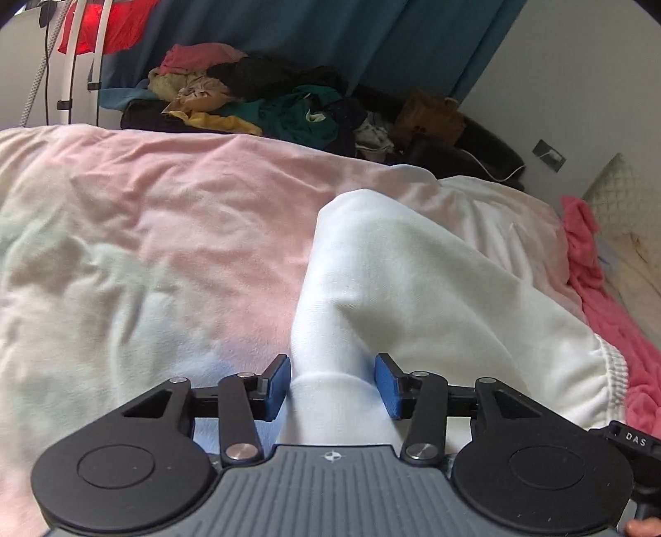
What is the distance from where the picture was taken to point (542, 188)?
3.762 ft

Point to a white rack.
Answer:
(69, 68)

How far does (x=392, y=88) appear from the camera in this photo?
128.8 centimetres

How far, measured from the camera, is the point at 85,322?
134 millimetres

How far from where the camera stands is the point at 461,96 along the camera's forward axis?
4.707 feet

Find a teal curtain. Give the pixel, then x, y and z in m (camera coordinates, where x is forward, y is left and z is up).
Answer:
[330, 32], at (0.972, 0.017, 1.078)

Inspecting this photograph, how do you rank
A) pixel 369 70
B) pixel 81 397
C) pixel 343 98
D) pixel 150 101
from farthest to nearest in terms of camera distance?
pixel 369 70 > pixel 343 98 > pixel 150 101 > pixel 81 397

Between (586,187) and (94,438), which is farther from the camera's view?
(586,187)

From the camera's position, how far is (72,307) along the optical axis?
0.439 ft

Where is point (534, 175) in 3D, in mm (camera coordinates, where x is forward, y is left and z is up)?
(1176, -952, 538)

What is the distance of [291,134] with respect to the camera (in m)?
0.802

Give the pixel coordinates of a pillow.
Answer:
[620, 198]

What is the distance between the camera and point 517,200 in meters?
0.522

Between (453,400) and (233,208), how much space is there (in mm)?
206

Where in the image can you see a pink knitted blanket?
(611, 310)

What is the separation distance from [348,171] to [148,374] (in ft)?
0.905

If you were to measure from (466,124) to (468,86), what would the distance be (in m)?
0.501

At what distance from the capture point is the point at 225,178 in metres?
0.240

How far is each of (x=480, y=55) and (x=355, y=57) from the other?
2.616 ft

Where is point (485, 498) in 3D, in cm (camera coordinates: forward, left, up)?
(4.3, -2.8, -3.9)

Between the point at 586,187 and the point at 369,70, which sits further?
the point at 369,70
